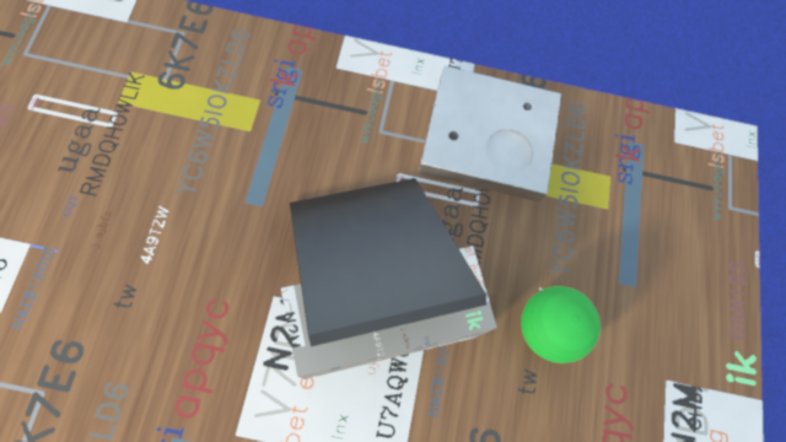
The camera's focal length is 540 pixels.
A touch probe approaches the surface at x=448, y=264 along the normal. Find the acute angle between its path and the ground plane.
49°
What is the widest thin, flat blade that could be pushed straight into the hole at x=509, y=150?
3.1 cm
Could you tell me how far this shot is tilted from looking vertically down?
18°
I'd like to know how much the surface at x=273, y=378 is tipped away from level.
0°
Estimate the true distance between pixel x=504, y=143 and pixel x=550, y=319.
12.0 cm
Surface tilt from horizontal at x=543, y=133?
0°
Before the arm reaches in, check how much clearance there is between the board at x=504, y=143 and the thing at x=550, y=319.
6.0 cm
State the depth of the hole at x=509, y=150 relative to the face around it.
0.4 cm
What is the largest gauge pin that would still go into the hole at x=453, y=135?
0.7 cm
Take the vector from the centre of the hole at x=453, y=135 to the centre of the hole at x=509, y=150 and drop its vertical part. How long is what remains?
3.7 cm
